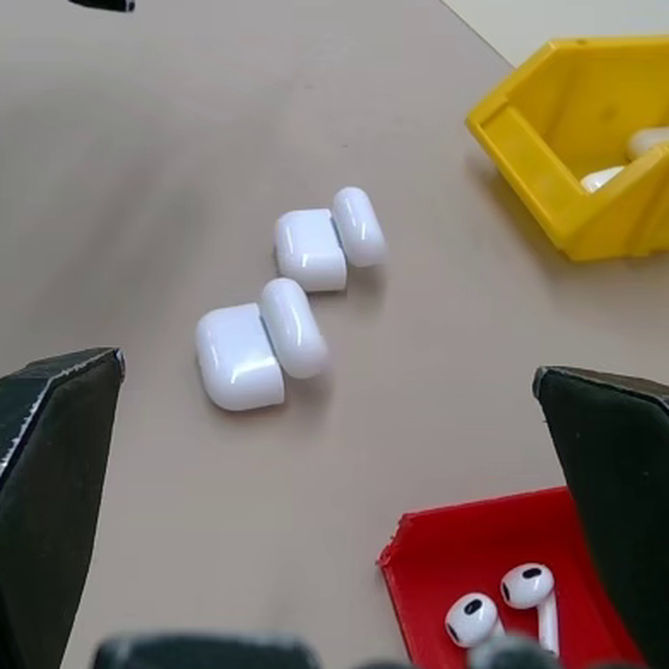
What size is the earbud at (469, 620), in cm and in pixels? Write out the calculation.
True size ≈ 1.7 cm
Endpoints: (446, 630), (497, 609)
Size in the image = √((497 − 446)² + (630 − 609)²) = 55 px
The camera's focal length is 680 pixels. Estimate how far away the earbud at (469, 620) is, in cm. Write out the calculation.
Depth = focal length × true size ÷ size in the image = 680 × 1.7 ÷ 55 = 21.0 cm
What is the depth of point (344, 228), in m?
0.33
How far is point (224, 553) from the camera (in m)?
0.23
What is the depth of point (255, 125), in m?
0.42
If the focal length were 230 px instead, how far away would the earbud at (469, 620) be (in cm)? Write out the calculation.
Depth = focal length × true size ÷ size in the image = 230 × 1.7 ÷ 55 = 7.1 cm
